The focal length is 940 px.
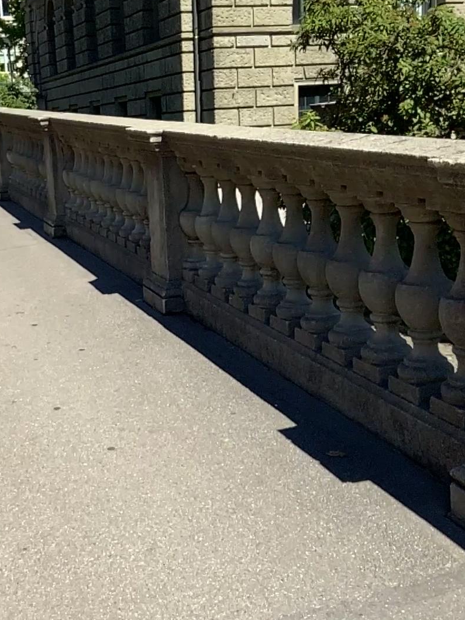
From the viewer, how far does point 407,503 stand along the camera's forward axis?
2973 millimetres

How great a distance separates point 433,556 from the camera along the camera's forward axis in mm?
2642

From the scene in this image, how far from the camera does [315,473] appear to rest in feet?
10.5

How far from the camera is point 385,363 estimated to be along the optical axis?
3467 millimetres

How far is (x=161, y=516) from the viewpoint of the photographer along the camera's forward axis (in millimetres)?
2925

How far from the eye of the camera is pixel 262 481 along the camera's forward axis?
10.4ft

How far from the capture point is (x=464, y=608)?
238 centimetres

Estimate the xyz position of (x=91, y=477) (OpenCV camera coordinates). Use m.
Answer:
(-0.49, 0.58, 3.24)

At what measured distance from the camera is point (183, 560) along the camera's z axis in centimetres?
265

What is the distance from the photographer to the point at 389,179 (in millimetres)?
3089
